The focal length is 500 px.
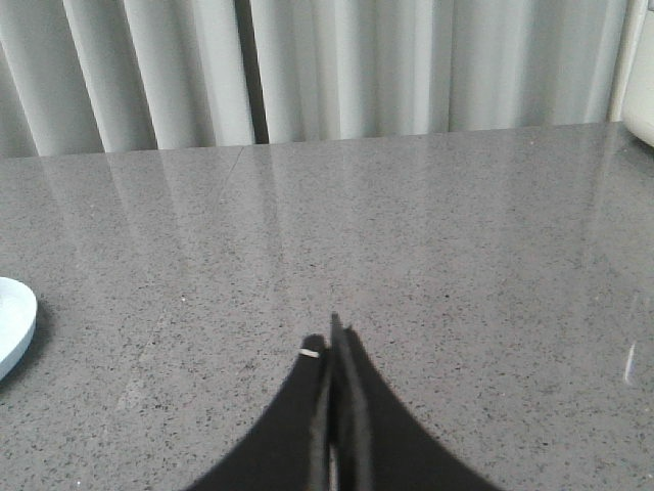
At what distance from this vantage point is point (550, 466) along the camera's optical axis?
0.274 meters

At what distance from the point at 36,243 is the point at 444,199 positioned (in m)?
0.446

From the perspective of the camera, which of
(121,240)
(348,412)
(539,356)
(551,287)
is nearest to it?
(348,412)

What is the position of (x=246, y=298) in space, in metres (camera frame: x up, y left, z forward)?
(-0.055, 0.066, 0.428)

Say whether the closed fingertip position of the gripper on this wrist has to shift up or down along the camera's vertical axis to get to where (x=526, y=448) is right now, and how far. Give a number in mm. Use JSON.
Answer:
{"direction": "down", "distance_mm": 88}

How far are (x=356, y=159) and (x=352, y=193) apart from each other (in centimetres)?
11.4

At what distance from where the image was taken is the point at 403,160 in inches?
26.95

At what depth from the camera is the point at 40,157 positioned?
0.794m

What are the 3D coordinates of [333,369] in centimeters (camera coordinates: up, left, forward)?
(-2.5, -0.2, 9.4)

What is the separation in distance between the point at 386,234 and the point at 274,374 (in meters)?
0.212

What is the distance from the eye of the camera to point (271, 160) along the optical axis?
719 millimetres

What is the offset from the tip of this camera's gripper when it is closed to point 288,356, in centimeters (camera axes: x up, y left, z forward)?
(-5.6, 2.8, 24.5)

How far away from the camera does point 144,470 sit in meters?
0.288

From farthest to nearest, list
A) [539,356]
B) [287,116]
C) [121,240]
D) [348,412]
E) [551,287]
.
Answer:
[287,116]
[121,240]
[551,287]
[539,356]
[348,412]

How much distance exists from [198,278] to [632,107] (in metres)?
0.589

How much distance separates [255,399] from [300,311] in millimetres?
94

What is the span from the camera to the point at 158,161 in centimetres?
74.5

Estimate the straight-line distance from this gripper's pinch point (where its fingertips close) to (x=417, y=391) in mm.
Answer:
228

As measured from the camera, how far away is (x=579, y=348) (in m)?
0.350

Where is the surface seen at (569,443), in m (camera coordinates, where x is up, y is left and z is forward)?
(-0.118, -0.138, 0.285)

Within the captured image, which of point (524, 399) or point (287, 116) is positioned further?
point (287, 116)

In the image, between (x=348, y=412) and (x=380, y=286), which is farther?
(x=380, y=286)

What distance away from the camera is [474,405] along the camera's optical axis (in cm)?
31.3

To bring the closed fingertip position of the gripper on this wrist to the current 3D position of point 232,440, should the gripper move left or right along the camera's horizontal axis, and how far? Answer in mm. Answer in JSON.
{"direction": "left", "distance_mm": 58}

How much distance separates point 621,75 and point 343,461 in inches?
32.72

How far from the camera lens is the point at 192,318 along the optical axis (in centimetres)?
40.8

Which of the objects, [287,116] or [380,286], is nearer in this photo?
[380,286]
